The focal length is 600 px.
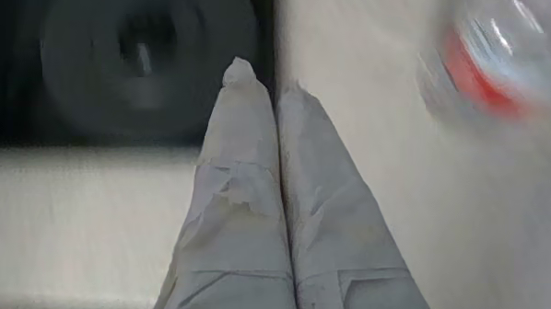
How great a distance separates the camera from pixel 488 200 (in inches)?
13.95

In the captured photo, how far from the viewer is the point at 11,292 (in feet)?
1.106

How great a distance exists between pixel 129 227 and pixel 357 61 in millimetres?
174

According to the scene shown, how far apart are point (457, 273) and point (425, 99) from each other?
104 millimetres

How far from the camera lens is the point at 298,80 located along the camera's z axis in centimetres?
36.8

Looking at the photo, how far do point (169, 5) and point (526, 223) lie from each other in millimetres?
247

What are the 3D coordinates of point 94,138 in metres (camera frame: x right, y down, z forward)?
(-0.111, -0.010, 0.351)

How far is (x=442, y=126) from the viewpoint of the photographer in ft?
1.192

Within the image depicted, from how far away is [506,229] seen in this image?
0.351 m

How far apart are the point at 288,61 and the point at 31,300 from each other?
0.213 meters

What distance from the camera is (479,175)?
14.08 inches

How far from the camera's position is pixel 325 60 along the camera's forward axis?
0.372m

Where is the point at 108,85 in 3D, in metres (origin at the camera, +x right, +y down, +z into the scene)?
(-0.101, -0.042, 0.346)

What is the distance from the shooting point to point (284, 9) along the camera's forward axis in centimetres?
37.9
